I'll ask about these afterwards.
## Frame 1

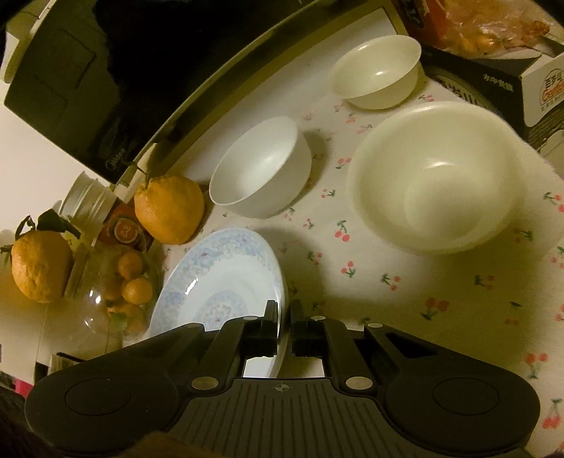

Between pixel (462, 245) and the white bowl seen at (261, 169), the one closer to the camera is pixel (462, 245).
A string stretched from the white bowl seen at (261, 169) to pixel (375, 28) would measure 26 centimeters.
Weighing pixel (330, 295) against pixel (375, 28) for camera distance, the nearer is pixel (330, 295).
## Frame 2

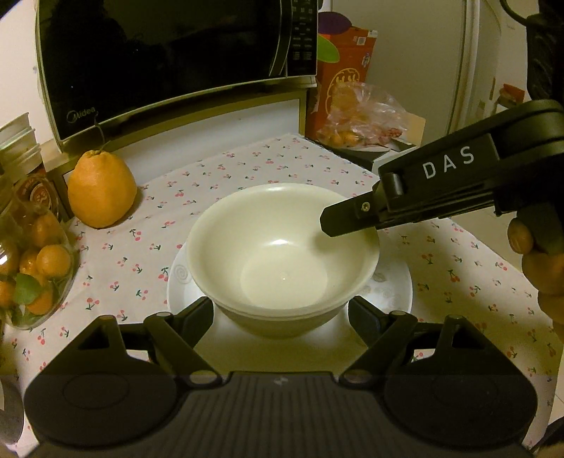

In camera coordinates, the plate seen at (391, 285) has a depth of 18 centimeters.
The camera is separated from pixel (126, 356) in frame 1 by 6 centimeters.
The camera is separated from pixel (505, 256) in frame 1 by 11 centimeters.
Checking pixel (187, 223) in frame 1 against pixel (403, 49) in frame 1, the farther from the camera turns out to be pixel (187, 223) in frame 1.
